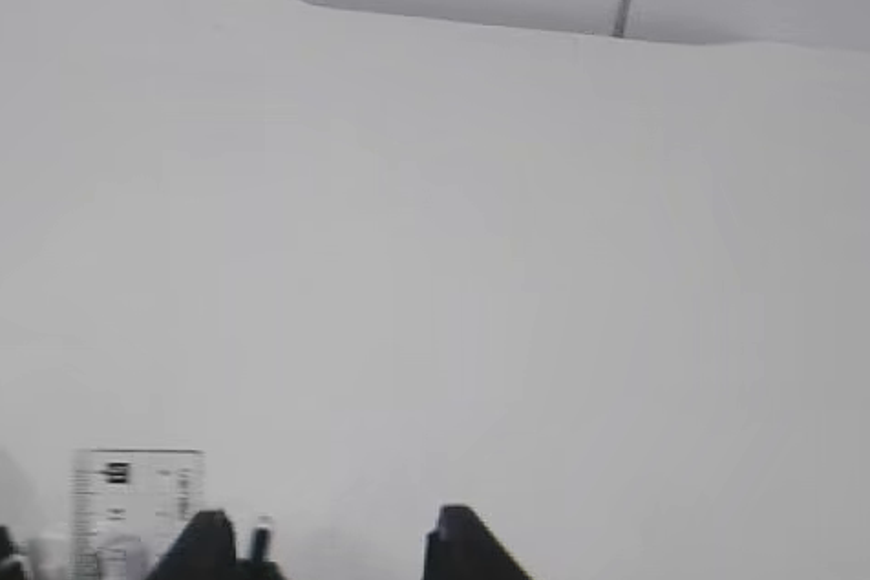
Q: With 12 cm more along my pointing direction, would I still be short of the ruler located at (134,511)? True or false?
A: False
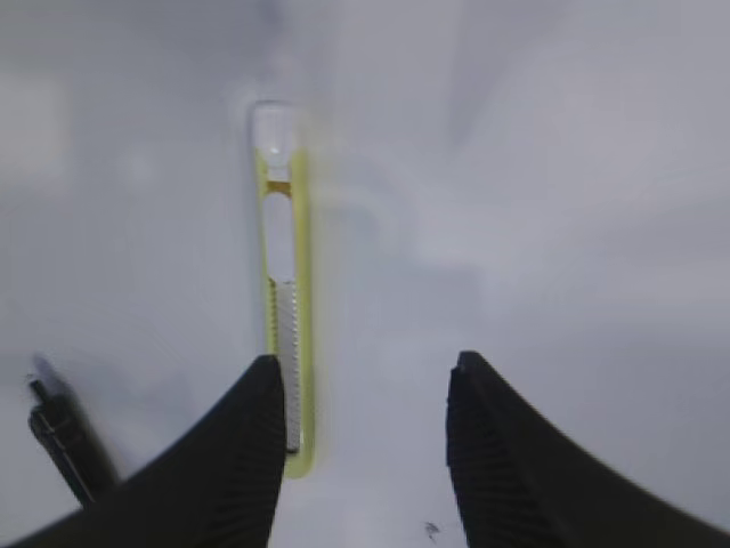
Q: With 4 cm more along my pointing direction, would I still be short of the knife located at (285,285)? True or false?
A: True
